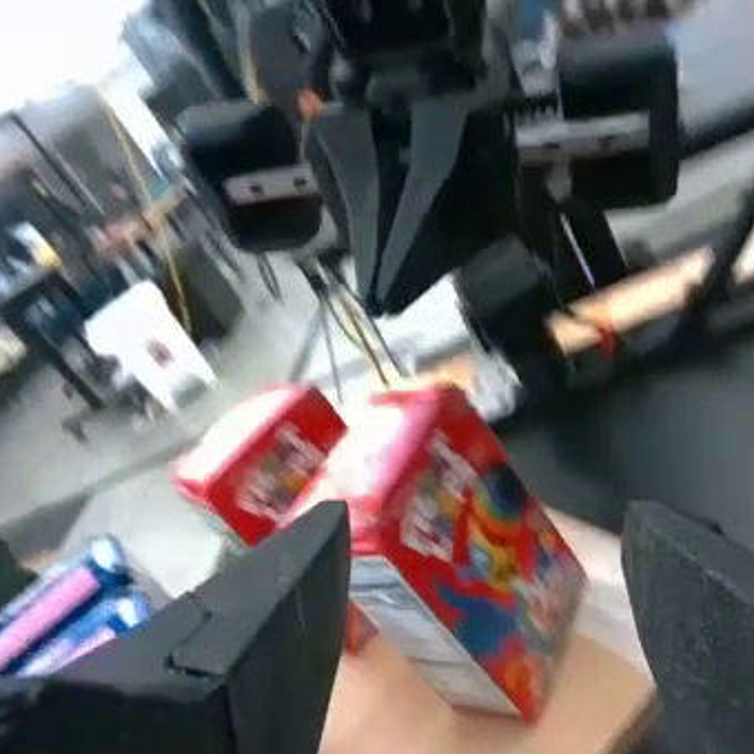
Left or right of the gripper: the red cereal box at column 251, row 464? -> Easy: left.
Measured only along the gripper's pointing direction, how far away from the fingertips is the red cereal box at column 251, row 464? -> 19.4cm from the fingertips.
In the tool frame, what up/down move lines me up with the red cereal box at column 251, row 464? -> Go 7.8cm down.
